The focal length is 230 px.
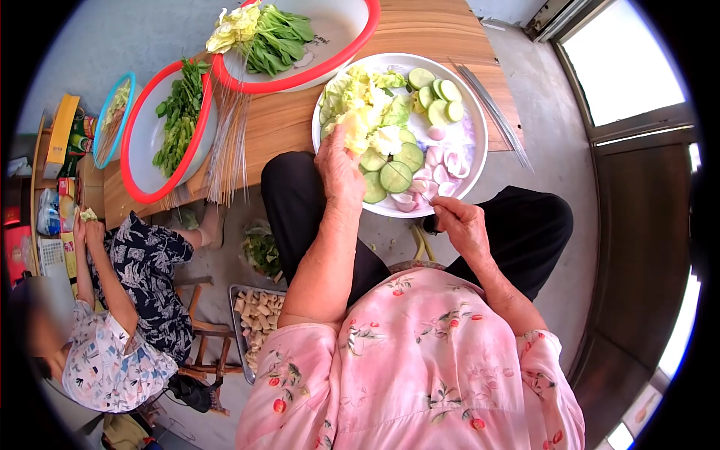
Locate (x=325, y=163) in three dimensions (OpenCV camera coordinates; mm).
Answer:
(-43, -87, 322)

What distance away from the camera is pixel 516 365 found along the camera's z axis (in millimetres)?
167

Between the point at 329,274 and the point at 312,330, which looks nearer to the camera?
the point at 312,330

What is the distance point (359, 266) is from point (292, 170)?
7.37 inches

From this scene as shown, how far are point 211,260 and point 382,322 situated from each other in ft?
2.82

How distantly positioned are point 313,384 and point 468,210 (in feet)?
0.97

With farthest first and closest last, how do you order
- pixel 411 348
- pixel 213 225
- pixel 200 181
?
pixel 213 225 → pixel 200 181 → pixel 411 348

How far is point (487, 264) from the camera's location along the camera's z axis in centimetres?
29.9

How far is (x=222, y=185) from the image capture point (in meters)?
0.48

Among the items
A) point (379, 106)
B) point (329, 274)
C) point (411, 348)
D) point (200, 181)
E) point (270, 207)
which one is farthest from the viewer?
point (200, 181)

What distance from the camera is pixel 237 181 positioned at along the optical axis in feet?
1.57

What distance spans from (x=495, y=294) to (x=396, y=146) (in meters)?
0.31

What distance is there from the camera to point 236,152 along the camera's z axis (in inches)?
18.57

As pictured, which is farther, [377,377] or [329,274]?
[329,274]

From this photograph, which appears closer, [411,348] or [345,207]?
[411,348]

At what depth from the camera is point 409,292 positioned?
13.26 inches

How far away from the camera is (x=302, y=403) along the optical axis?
156 millimetres

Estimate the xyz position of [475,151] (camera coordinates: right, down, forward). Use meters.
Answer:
(0.251, -0.152, 0.419)

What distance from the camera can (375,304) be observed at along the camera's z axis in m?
0.31

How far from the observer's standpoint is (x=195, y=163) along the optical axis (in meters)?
0.42

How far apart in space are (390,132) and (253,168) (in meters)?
0.31

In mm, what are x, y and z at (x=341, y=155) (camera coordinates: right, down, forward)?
(-20, -96, 315)

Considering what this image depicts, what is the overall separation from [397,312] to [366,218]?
19.54 inches
